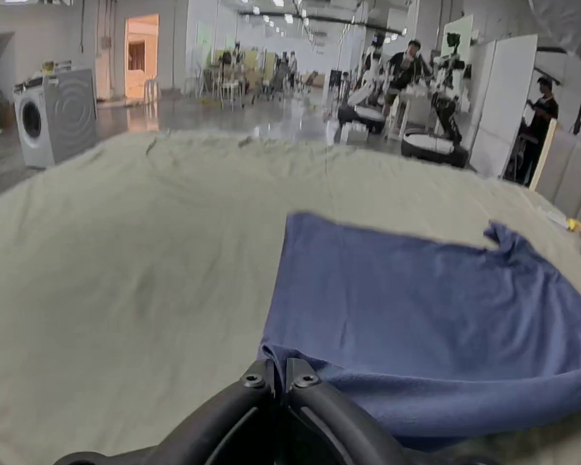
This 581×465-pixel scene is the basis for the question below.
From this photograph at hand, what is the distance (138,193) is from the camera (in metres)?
0.549

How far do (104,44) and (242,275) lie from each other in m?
8.069

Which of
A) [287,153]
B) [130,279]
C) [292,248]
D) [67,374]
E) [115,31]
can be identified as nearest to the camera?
[67,374]

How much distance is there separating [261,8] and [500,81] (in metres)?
6.083

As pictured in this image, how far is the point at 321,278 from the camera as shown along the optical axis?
0.382 m

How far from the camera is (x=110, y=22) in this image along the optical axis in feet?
15.643

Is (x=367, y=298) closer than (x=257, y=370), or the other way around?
(x=257, y=370)

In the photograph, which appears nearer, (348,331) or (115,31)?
(348,331)

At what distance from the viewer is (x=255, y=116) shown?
435.2cm

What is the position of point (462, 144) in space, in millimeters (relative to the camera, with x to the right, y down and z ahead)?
(2420, -1236, 3325)

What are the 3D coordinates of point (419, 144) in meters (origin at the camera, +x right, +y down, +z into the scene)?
(1.312, -0.890, 2.555)

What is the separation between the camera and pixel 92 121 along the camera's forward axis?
6.617 ft

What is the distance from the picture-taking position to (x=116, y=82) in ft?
18.541

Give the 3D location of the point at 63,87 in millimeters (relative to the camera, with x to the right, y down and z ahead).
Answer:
(-1823, -1207, 1559)

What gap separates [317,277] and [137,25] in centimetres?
816.1

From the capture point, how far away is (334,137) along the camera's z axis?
3603 millimetres

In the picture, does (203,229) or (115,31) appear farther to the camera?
(115,31)

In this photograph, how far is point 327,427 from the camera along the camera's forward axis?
6.5 centimetres

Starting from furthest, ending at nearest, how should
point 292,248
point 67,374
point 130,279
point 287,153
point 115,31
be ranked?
point 115,31, point 287,153, point 292,248, point 130,279, point 67,374

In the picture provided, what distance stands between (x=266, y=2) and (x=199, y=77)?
2681mm

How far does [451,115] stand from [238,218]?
287.1 cm

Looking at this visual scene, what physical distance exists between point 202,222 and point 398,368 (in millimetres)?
381

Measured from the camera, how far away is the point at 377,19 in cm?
553.0
